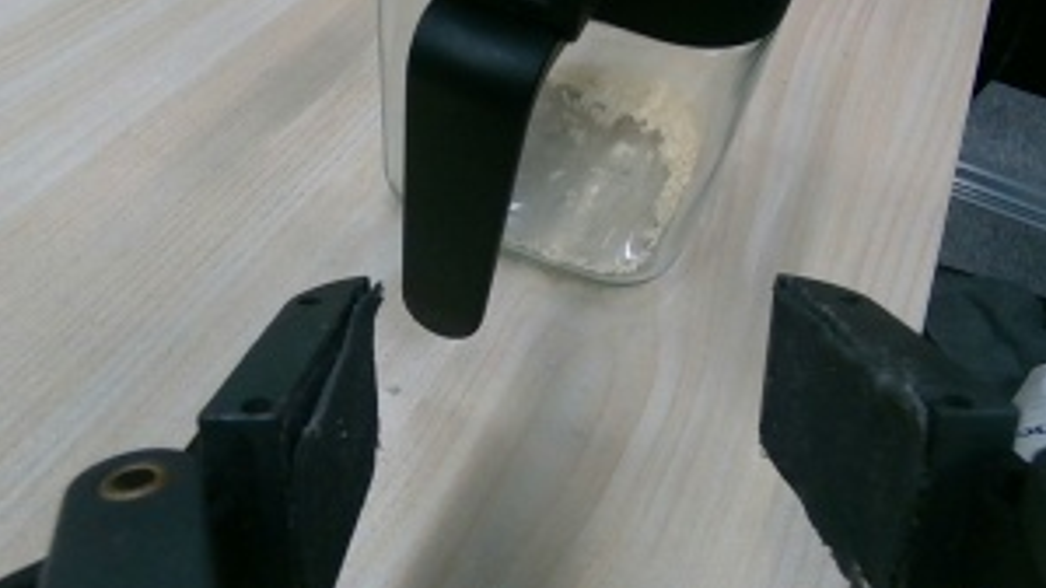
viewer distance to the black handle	10cm
